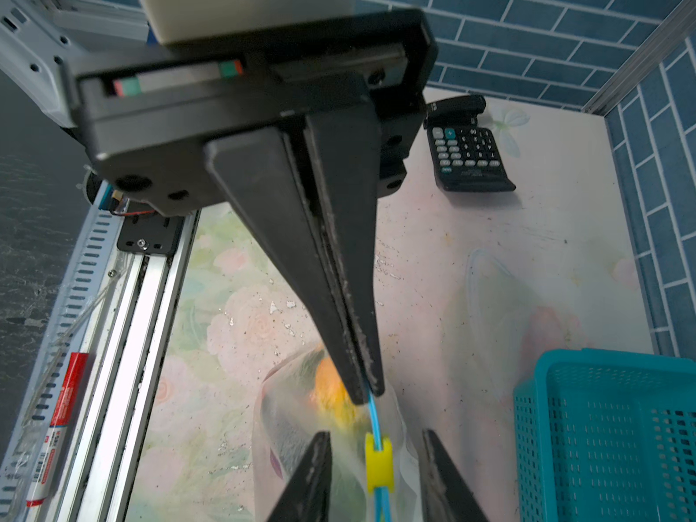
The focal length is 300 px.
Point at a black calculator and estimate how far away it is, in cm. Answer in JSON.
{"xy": [464, 149], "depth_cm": 50.1}
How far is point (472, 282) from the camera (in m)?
0.46
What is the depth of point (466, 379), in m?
0.41
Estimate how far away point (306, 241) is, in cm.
8.7
